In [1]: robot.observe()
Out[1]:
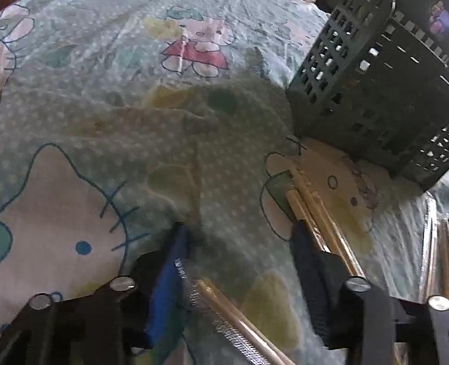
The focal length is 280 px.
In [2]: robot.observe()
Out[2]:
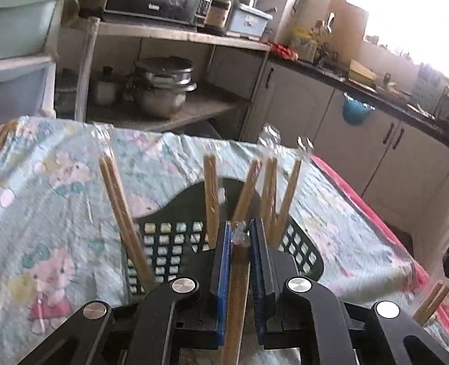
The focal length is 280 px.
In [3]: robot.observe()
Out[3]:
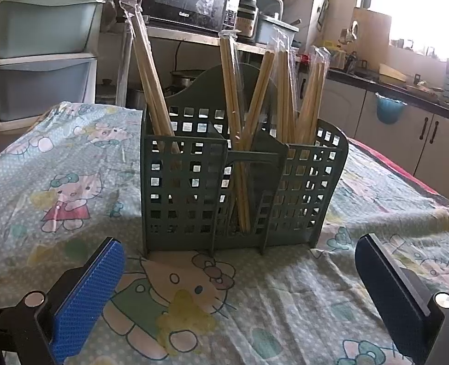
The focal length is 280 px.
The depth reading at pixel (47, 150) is 37.0 cm.
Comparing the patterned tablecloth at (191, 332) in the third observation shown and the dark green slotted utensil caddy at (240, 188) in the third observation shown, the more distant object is the dark green slotted utensil caddy.
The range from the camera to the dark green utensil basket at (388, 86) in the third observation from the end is 15.6 cm.
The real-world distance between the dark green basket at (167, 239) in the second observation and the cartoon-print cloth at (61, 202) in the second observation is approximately 21.4 cm.
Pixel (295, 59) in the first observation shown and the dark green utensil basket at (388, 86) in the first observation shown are 13.5 cm apart.
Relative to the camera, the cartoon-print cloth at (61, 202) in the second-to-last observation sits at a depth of 36.2 cm.
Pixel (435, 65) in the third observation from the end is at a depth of 13.5 cm.
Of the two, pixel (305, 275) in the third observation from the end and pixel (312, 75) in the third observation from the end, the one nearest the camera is pixel (305, 275) in the third observation from the end.
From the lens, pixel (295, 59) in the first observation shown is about 26.9 cm away.
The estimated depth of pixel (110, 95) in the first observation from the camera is 14.5 cm.
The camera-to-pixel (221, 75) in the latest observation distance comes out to 25.2 cm.
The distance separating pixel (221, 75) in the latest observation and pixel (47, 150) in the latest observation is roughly 29.5 cm.
